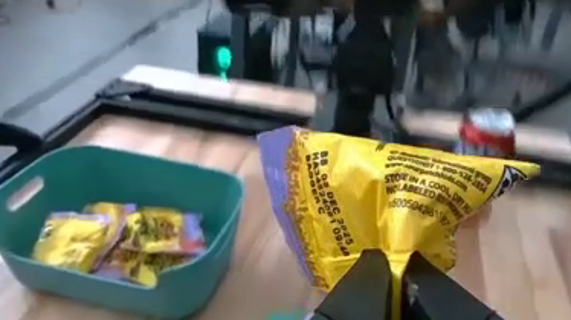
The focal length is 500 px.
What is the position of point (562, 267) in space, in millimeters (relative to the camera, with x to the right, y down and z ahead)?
(314, 121, 519)

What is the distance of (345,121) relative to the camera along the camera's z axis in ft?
2.300

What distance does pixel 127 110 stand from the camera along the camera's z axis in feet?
2.532

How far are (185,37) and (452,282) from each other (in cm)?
391.4

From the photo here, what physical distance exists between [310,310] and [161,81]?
21.09 inches

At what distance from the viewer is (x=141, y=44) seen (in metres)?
3.618

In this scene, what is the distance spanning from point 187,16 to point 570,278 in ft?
13.485

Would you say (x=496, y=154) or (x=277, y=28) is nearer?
(x=496, y=154)

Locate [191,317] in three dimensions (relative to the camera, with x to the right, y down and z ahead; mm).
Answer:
(-83, 142, 448)

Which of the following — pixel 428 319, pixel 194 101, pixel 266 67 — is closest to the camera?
pixel 428 319

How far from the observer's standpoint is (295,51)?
9.423 ft

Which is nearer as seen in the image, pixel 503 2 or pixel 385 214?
pixel 385 214

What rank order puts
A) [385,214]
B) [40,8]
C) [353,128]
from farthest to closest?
[40,8], [353,128], [385,214]

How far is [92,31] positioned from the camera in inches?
148.71

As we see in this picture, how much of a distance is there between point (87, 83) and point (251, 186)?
8.747ft

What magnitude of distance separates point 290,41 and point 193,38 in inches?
46.01

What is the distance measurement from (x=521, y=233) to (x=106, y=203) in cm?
47.4

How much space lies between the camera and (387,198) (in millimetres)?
105

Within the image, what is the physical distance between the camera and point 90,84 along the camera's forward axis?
9.866 feet

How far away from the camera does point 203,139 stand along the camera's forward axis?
73.0 cm

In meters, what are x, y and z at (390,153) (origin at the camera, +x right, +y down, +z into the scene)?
(0.024, -0.002, 0.112)

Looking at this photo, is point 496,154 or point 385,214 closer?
point 385,214

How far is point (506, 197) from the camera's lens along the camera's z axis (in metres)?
0.634
